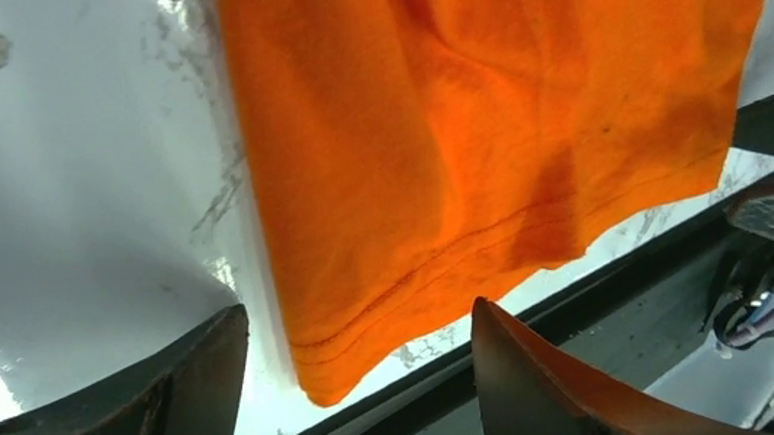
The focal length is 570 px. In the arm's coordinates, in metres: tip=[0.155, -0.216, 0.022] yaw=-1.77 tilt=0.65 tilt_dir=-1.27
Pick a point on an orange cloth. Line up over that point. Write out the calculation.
Orange cloth: pixel (478, 73)
Going straight down, the gripper lands at: (339, 299)
Gap right in the picture ≈ 0.045 m
Gap up in the picture ≈ 0.053 m
Picture right, in the arm's axes = (cos(yaw), sin(yaw)) = (cos(-1.77), sin(-1.77)) = (-0.198, -0.980)
Picture up, in the arm's axes = (-sin(yaw), cos(yaw)) = (0.980, -0.198)
Move = gap right × picture right + gap up × picture up = 0.045 × (-0.198, -0.980) + 0.053 × (0.980, -0.198) = (0.043, -0.055) m
Target = tip + move = (0.155, -0.216) + (0.043, -0.055) = (0.198, -0.271) m
Length of the move = √(0.043² + (-0.055)²) = 0.070 m
Lined up before moving (within 0.02 m)? 0.070 ≥ 0.02, so no
